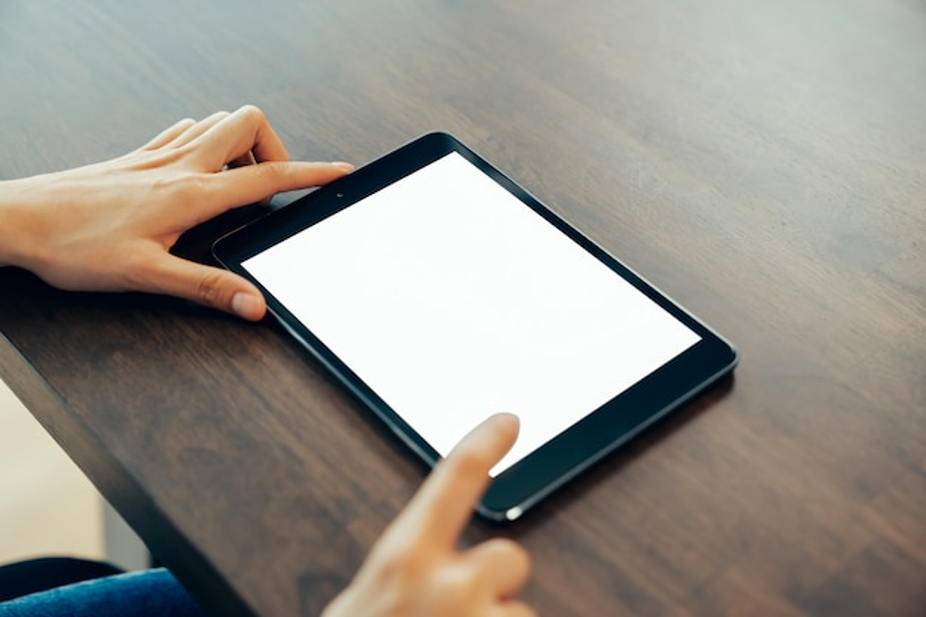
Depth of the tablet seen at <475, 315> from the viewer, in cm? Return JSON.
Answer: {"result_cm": 73.1}
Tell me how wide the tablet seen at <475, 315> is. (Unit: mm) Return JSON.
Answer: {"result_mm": 122}
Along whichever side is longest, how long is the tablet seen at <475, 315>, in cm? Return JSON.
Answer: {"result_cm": 20.0}
